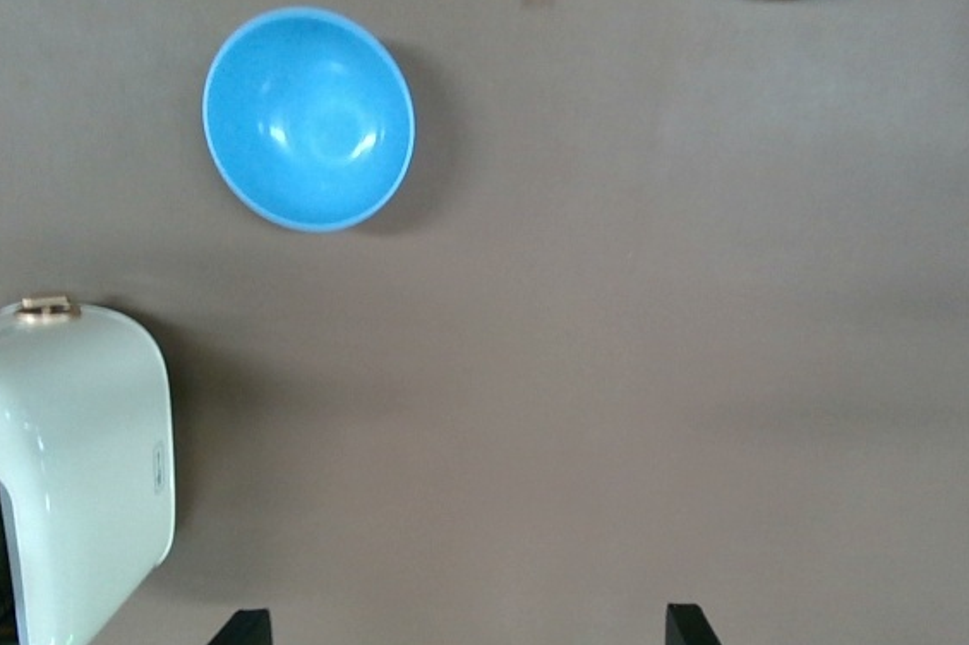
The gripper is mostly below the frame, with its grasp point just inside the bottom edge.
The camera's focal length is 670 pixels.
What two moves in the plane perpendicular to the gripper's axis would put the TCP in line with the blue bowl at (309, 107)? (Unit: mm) 135 mm left and 219 mm up
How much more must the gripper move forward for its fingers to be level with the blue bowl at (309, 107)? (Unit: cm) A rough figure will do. roughly 32 cm
